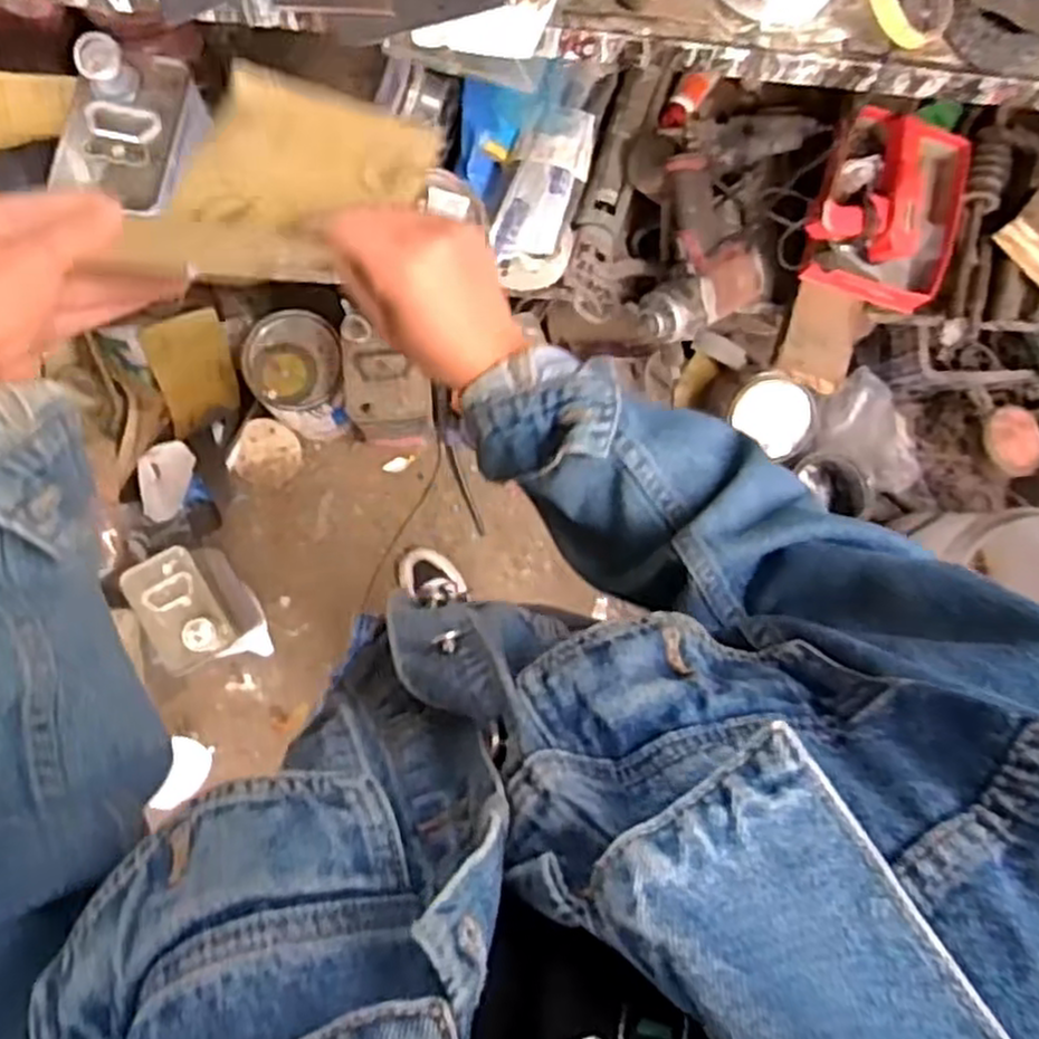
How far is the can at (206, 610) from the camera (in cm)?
130.4
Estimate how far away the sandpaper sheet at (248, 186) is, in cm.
48.0
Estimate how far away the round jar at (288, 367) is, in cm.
138.4
